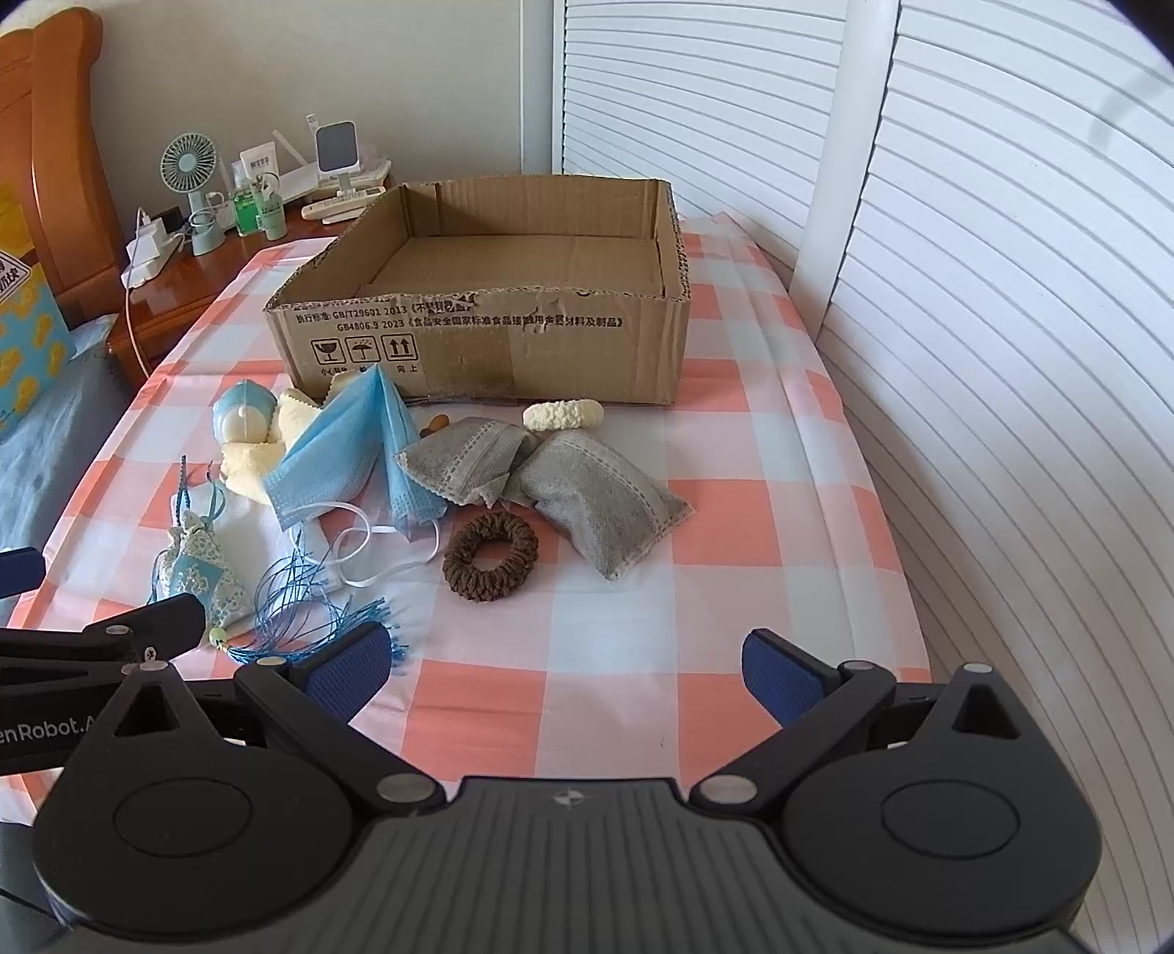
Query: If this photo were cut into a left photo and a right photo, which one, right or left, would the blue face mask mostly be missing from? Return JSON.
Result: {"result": "right"}
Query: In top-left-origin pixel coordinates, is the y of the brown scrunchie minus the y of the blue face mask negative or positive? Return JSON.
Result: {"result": "positive"}
